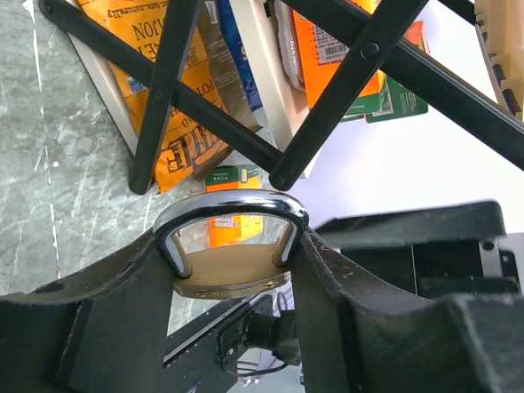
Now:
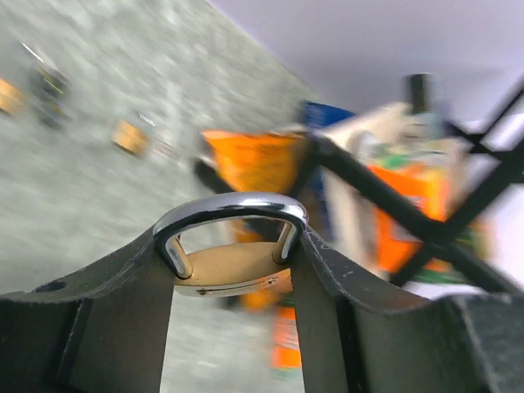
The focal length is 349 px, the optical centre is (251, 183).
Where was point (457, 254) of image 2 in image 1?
[406, 56]
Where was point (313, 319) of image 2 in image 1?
on the gripper
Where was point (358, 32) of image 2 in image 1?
out of view
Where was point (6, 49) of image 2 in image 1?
out of view
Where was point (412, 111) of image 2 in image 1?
out of view
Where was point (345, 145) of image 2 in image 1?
out of view
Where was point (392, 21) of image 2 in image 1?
out of view
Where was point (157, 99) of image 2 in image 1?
out of view
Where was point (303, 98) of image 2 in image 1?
out of view
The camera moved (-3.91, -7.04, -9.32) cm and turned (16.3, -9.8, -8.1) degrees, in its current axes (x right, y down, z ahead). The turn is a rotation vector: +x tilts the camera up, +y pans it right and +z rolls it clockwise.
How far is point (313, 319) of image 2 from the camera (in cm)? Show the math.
Same point in image 1: it moves with the camera, so can't triangulate
Depth by eye ≈ 8.6 cm
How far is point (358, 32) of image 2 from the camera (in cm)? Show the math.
Same point in image 1: out of view, so can't triangulate
Depth by eye ≈ 63.5 cm
